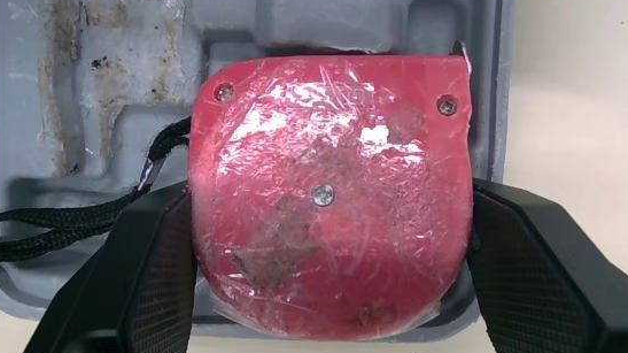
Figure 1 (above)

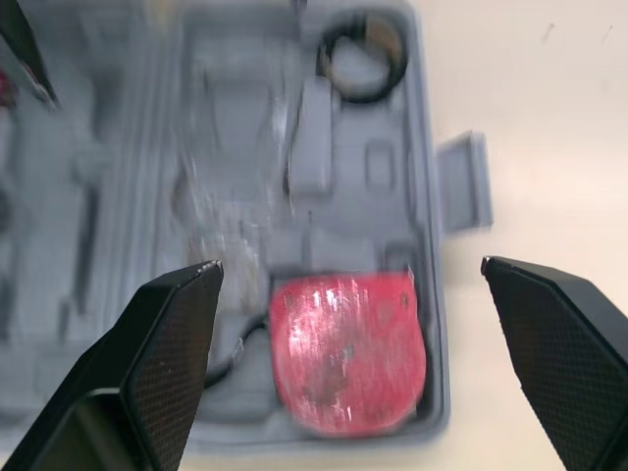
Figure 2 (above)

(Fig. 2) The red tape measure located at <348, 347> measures 5.9 cm across.
